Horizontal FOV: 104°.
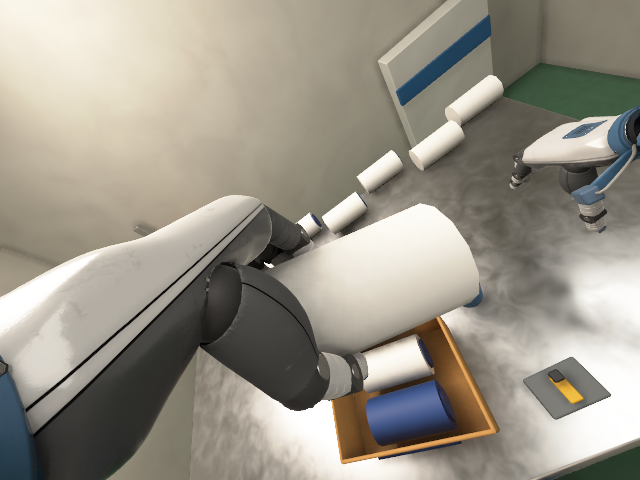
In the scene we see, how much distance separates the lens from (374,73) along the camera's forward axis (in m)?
1.649

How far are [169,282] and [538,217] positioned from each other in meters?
0.829

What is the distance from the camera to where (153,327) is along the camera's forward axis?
0.232 ft

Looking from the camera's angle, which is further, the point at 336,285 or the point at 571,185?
the point at 571,185

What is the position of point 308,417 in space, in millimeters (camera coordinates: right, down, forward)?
(-32, 500, 706)

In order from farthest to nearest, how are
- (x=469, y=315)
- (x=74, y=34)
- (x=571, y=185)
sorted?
(x=74, y=34)
(x=469, y=315)
(x=571, y=185)

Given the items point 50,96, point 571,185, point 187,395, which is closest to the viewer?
point 571,185

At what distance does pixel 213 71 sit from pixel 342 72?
772mm

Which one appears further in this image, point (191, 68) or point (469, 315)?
point (191, 68)

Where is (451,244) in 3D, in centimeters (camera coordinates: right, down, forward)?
(8.9, 0.3, 17.0)

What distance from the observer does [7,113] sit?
1.272m

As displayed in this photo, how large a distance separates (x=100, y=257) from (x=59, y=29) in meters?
1.827

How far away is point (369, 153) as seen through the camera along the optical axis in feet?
6.661

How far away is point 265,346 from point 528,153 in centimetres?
55.3

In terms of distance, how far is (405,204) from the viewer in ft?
2.933

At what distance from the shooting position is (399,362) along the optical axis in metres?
0.562

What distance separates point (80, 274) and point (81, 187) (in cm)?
212.8

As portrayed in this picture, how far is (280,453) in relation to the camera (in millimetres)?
698

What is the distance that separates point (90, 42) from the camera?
1196 mm

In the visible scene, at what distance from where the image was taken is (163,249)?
3.41 inches

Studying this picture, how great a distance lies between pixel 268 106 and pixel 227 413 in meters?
1.623

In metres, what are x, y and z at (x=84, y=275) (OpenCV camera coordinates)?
(-0.063, 0.010, 0.068)

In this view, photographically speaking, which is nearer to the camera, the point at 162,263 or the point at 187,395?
the point at 162,263
